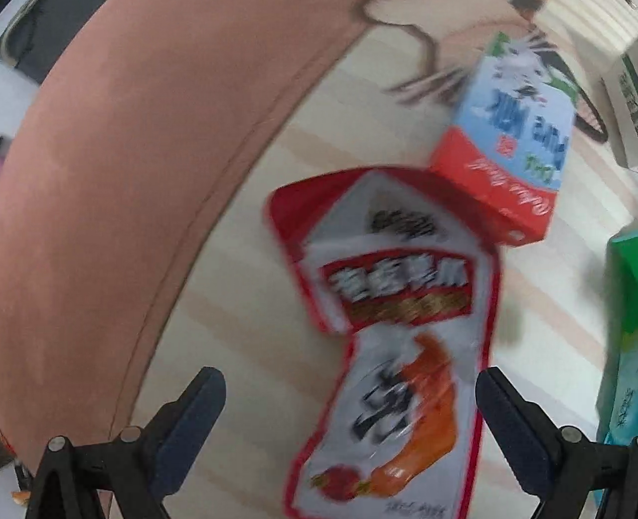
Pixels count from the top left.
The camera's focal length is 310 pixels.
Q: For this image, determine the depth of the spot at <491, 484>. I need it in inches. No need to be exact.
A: 5 in
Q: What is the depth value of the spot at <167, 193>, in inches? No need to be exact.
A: 6 in
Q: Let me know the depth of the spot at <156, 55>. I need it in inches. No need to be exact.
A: 7 in
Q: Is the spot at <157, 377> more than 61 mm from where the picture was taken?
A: yep
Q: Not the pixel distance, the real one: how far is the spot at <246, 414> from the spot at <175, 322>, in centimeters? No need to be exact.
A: 6 cm
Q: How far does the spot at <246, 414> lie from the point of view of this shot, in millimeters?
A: 143 mm
